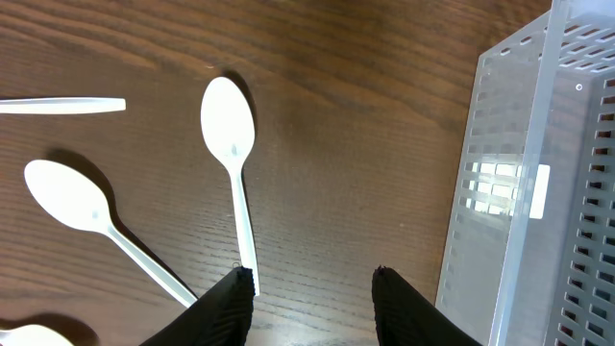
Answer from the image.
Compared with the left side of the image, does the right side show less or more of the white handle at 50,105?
less
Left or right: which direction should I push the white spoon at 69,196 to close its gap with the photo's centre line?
right
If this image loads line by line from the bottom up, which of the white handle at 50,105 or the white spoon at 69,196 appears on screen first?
the white spoon
